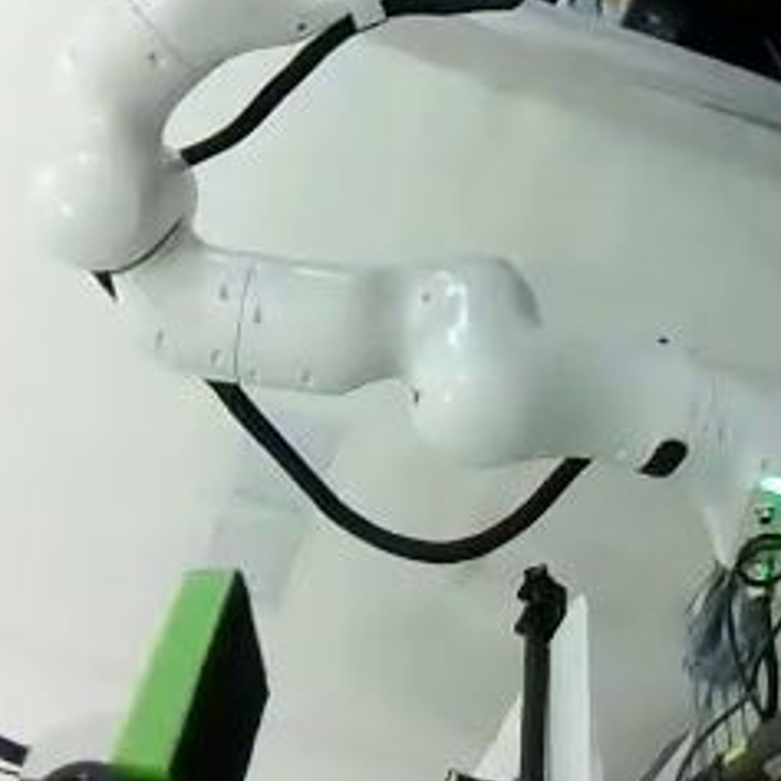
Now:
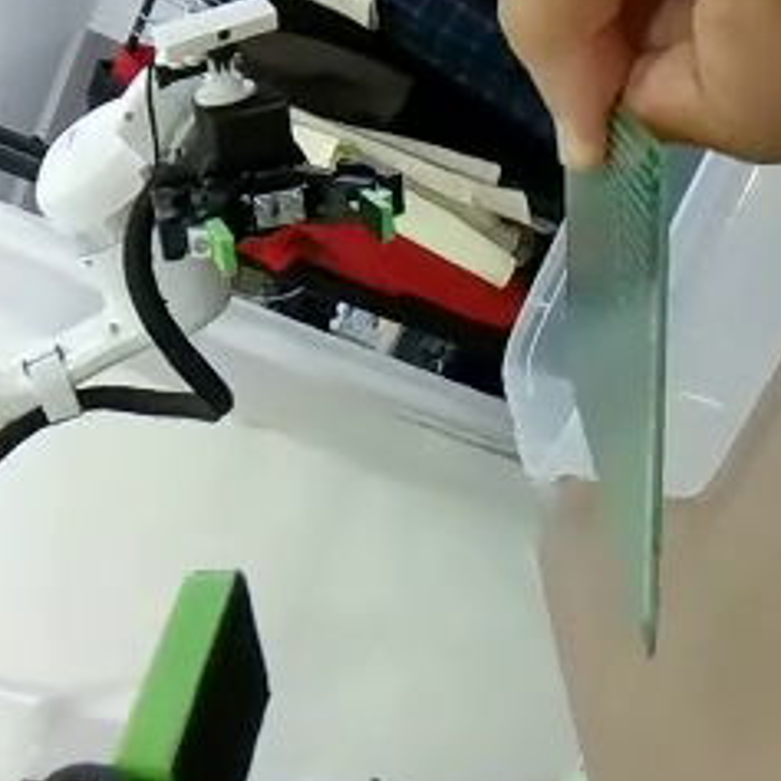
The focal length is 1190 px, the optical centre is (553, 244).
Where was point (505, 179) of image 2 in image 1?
out of view
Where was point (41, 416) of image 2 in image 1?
[349, 24]
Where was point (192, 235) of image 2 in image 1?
out of view
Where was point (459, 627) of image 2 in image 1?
[702, 275]
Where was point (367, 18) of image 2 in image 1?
out of view
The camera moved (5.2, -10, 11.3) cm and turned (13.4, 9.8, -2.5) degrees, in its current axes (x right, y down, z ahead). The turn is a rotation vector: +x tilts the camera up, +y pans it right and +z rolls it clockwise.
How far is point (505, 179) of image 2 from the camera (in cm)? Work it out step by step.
Same point in image 1: out of view, so can't triangulate
Estimated depth ≈ 190.1 cm
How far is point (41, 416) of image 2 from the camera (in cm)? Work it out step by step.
Same point in image 1: (349, 24)
Lens distortion: too large to triangulate
Estimated depth ≈ 83.5 cm
